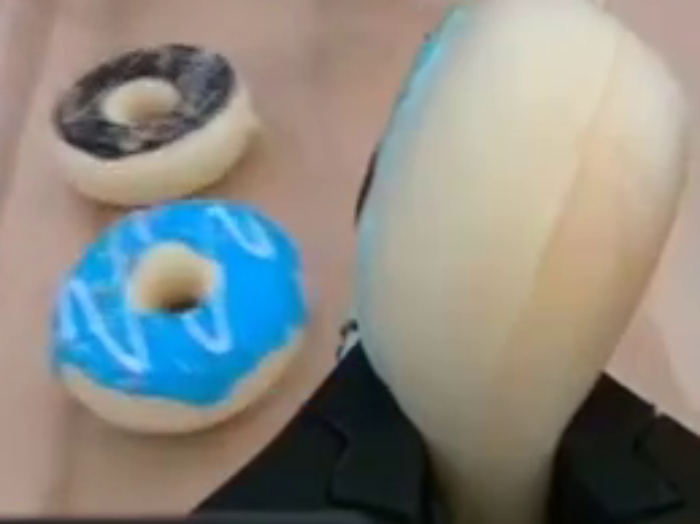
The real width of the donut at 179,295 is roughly 7.8 cm.
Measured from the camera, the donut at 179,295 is 28.6 cm away.
